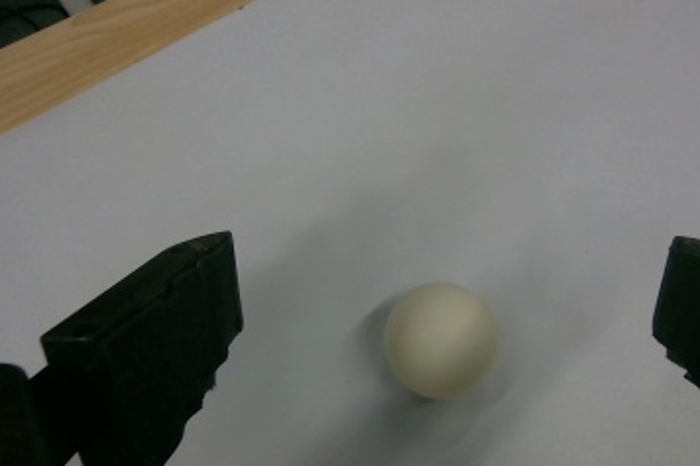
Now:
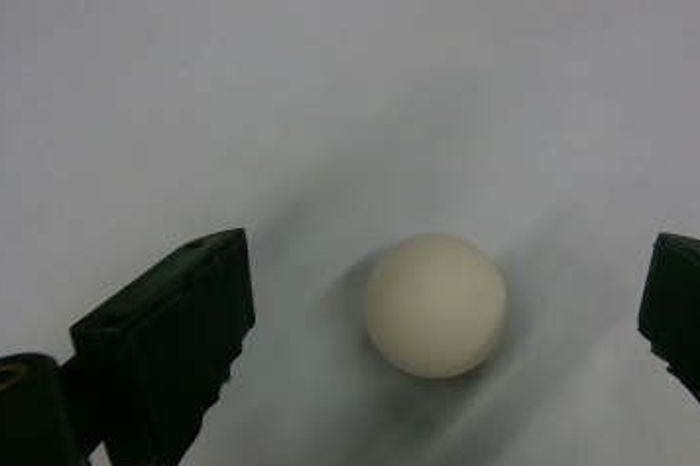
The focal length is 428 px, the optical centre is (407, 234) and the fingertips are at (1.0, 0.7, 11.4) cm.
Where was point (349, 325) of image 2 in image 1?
[369, 360]
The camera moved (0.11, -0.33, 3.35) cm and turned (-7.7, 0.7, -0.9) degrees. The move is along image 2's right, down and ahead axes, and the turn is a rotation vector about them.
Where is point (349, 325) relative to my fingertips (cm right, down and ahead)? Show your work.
Same point in image 1: (369, 360)
Lens distortion: small
Corrected for the turn = (369, 360) rotated by (7.7, -0.7, 0.9) degrees = (363, 299)
Parallax in y = 299 − 325 = -26 px
Pixels from centre = 299 − 234 = 65 px
Depth = (focal length × move down − pixels from centre × move ahead) ÷ parallax = (428 × (-0.33) − 65 × 3.35) ÷ (-26) = (-141.24 − 217.75) ÷ (-26) = -358.99 ÷ (-26) = 13.8 cm
Right of the camera = (x − centre x) × depth ÷ focal length = (349 − 407) × 13.8 ÷ 428 = -1.9 cm
Down from the camera = (y − centre y) × depth ÷ focal length = (325 − 234) × 13.8 ÷ 428 = 2.9 cm
From the fingertips = (right, down, depth) − fingertips = (-1.9, 2.9, 13.8) − (1.0, 0.7, 11.4) = (-2.9, 2.2, 2.4) cm
Is that point where the fingertips would close? no
